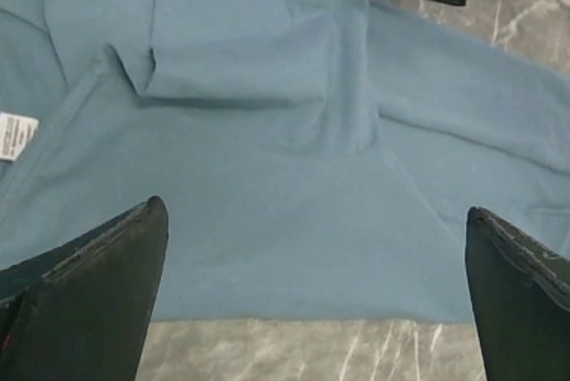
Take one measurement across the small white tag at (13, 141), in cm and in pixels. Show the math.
Real span ~ 2.5 cm
Edges: (10, 160), (19, 115)
Span in the image = sqrt((19 - 10)**2 + (160 - 115)**2) = 46 px
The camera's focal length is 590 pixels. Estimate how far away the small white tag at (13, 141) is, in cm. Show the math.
Distance from the camera = focal length * real span / span in the image = 590 * 2.5 / 46 = 32.1 cm
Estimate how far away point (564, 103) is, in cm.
67.2
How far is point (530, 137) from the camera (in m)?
0.62
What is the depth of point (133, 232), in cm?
12.5
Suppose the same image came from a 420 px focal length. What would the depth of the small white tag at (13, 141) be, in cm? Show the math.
Distance from the camera = focal length * real span / span in the image = 420 * 2.5 / 46 = 22.8 cm
